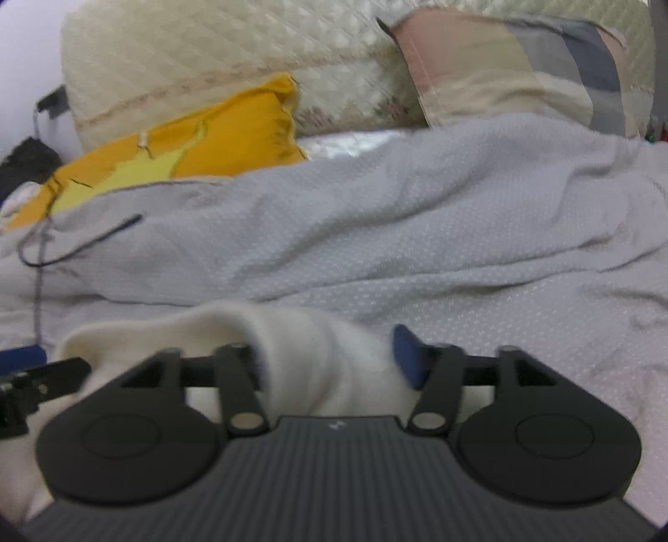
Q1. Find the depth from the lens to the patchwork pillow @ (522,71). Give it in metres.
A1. about 0.418 m

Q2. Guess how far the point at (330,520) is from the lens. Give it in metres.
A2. about 0.034 m

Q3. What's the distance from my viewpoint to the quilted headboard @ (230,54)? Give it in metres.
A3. about 0.521 m

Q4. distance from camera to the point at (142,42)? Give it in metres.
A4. about 0.467 m

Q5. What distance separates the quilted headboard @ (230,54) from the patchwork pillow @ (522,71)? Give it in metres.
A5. about 0.585 m

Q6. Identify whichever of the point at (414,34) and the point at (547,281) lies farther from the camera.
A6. the point at (414,34)

